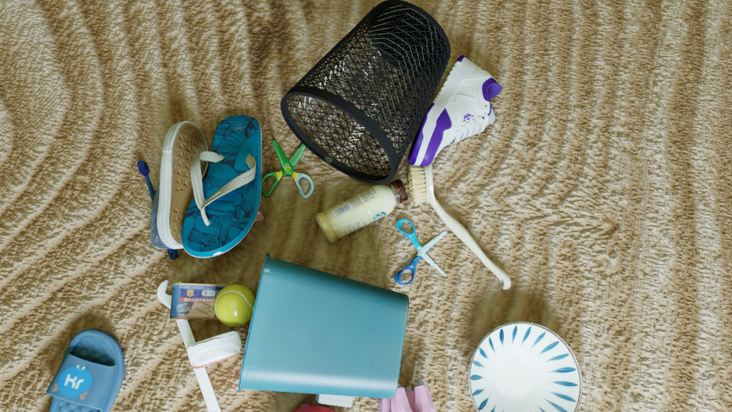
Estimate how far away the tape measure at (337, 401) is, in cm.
83.0
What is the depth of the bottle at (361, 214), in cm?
90.7
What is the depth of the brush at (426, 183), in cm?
91.0
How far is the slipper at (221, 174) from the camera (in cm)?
87.2
